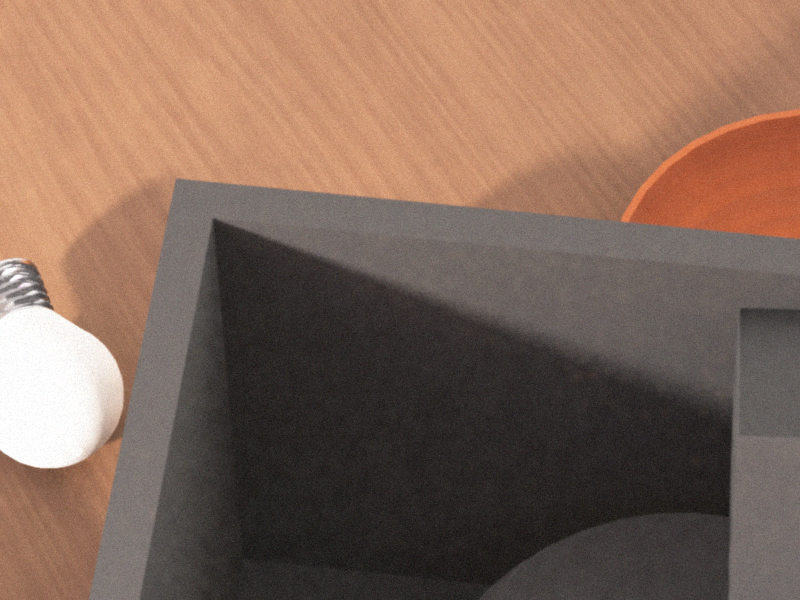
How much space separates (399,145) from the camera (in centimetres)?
92.5

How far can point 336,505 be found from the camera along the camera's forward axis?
76.6cm

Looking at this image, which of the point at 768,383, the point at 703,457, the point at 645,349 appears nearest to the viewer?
the point at 768,383

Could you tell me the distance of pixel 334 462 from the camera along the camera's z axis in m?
0.741

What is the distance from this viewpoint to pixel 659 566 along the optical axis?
0.711 meters

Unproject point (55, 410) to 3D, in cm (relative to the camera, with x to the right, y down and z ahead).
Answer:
(-12.7, 4.1, 79.2)

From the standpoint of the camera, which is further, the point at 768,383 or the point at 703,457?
the point at 703,457

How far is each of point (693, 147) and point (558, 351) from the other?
22.8 centimetres

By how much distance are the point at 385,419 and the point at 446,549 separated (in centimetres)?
9.1

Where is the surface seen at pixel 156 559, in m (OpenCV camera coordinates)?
(-0.066, 0.070, 0.583)

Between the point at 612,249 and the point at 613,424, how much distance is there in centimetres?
9.4

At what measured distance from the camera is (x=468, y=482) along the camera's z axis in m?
0.743

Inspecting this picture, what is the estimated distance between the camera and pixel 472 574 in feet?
2.623

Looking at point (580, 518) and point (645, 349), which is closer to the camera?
point (645, 349)

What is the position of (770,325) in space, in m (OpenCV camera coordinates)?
(0.108, 0.007, 0.629)

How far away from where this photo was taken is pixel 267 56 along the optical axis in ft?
3.122

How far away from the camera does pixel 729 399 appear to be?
681 millimetres

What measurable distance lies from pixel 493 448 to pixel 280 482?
83mm

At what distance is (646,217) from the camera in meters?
0.862

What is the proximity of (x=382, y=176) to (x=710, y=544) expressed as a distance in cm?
27.3

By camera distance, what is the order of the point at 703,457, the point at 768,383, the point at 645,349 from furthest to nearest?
the point at 703,457
the point at 645,349
the point at 768,383

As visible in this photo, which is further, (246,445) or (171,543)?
(246,445)

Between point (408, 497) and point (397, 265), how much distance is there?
141 millimetres
